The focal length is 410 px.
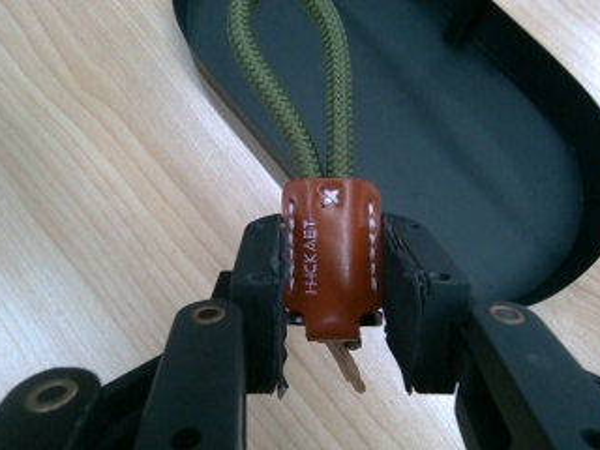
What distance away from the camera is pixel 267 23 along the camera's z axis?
0.265 m

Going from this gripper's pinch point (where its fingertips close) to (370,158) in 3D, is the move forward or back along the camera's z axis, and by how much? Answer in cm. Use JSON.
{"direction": "forward", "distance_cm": 13.2}

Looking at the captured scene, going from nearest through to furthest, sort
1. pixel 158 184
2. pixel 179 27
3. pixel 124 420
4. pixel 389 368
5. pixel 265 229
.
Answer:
pixel 124 420
pixel 265 229
pixel 389 368
pixel 158 184
pixel 179 27

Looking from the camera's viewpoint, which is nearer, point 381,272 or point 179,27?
point 381,272

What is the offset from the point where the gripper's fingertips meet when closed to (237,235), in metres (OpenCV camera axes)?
(-0.044, 0.000, 0.123)

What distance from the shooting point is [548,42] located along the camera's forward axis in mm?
264

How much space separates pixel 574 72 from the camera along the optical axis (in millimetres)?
260

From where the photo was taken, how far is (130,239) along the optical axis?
9.24 inches

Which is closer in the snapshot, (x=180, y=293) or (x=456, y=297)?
(x=456, y=297)

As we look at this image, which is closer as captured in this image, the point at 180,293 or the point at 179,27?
the point at 180,293

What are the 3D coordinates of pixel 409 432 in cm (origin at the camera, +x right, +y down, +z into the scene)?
(5.8, 10.9, 21.4)

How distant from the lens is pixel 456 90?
25.4 centimetres

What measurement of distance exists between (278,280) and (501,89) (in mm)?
237

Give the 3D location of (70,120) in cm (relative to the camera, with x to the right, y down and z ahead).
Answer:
(-14.2, -6.5, 25.0)

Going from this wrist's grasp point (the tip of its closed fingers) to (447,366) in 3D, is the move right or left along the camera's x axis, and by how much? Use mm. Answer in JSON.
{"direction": "right", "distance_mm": 20}

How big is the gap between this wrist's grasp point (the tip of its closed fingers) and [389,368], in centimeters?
13.6

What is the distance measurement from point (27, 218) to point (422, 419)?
0.821 feet

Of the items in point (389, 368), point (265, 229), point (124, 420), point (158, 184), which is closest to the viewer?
point (124, 420)

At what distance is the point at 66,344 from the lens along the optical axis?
0.222 m

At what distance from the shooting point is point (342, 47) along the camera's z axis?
0.107 metres

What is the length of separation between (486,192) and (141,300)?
209mm

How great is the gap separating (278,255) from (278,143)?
0.171 metres

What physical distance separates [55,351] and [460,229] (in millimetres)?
237

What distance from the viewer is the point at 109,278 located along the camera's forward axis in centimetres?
23.0

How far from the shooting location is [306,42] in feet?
0.861

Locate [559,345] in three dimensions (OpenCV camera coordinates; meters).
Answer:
(0.040, 0.019, 0.063)

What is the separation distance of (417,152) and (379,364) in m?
0.125
